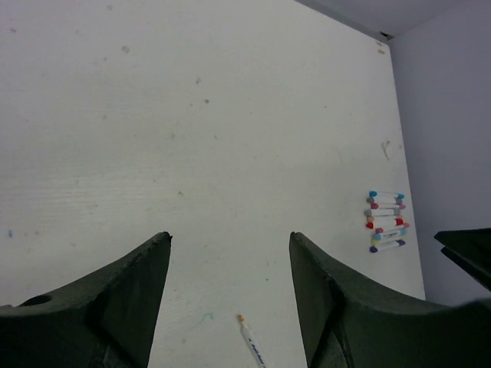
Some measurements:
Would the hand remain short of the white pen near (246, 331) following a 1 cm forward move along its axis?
Yes
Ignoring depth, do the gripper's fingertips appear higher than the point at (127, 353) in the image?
Yes
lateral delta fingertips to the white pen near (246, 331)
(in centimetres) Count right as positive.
0.4
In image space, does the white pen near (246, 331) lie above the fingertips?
No
